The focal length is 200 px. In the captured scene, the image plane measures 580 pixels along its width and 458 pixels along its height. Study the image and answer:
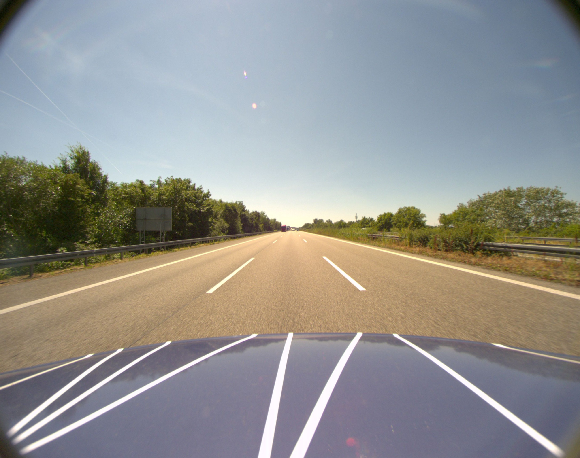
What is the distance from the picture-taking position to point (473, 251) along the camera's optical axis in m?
8.82

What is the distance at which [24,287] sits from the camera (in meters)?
6.60

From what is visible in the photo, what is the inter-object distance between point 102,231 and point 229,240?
653 inches

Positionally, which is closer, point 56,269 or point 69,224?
point 56,269

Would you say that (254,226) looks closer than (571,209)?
No

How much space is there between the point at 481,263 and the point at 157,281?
1222cm

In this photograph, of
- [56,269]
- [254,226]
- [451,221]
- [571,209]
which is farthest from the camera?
[254,226]

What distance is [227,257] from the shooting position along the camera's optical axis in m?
12.3

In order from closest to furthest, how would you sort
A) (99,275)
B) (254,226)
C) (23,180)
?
(99,275) → (23,180) → (254,226)

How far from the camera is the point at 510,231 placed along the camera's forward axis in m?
8.64

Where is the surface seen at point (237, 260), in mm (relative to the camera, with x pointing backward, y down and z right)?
(-10982, 1589, -2914)

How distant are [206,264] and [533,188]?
5152 cm

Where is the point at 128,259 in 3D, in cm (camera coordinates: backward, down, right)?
(-1370, 191, -1095)

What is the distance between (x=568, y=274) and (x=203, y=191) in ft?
115

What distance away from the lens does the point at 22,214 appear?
10.1m

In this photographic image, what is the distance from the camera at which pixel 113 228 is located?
14.7 m

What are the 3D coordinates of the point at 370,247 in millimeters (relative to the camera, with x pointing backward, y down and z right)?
(-15748, 1239, 6114)

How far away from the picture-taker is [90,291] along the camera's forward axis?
6.22 m

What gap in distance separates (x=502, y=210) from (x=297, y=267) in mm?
42287

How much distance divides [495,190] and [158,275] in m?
53.1

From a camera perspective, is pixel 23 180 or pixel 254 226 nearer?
pixel 23 180

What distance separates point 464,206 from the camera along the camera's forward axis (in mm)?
43591

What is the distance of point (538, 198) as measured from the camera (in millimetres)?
31642
